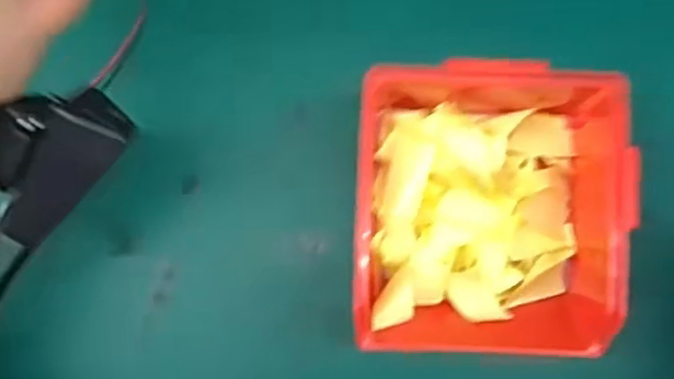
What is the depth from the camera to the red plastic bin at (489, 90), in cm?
36.4
